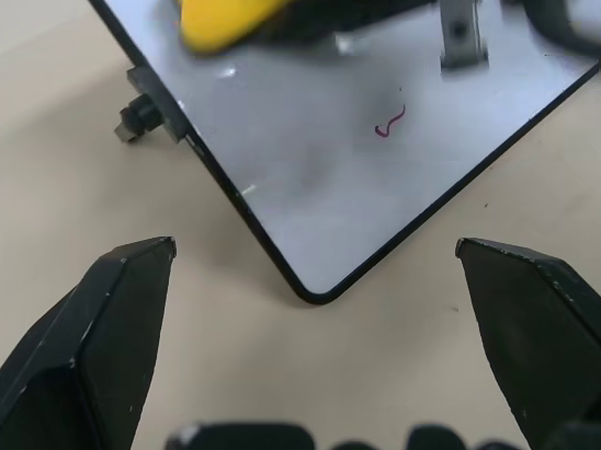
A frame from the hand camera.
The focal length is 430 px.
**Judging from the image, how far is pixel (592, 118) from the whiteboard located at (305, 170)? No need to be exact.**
about 7 inches

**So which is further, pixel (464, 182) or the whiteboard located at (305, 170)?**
pixel (464, 182)

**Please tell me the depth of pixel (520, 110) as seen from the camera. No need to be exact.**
about 9 inches

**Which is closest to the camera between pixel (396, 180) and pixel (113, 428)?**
pixel (113, 428)

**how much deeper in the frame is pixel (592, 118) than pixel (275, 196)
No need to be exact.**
about 2 inches

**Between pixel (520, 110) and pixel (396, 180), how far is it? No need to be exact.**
about 3 inches

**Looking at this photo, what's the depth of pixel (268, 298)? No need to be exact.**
about 8 inches

